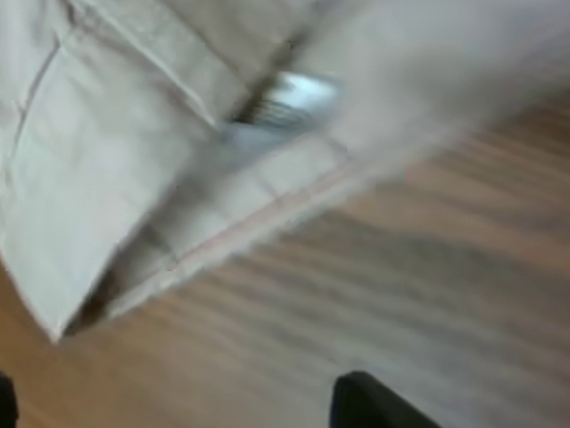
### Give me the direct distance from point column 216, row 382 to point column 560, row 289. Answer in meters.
0.107 m

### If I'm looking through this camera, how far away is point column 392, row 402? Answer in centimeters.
8.4 cm

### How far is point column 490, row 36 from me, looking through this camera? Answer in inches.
5.9 in

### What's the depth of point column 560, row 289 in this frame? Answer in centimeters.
15.9 cm

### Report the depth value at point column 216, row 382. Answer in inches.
7.9 in

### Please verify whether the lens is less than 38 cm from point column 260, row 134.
Yes

